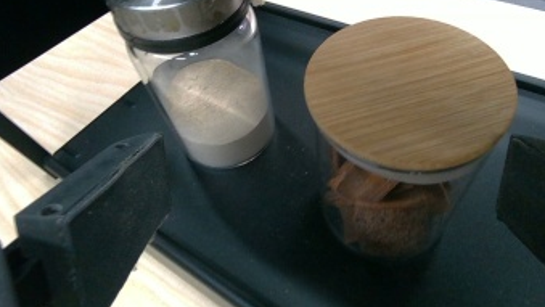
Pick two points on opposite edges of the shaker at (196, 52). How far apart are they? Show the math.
True size ≈ 5.6 cm
Endpoints: (140, 78), (256, 27)
Size in the image = sqrt((256 - 140)^2 + (78 - 27)^2) = 127 px
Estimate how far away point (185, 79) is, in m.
0.145
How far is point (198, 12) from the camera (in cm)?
12.5
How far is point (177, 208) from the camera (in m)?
0.190
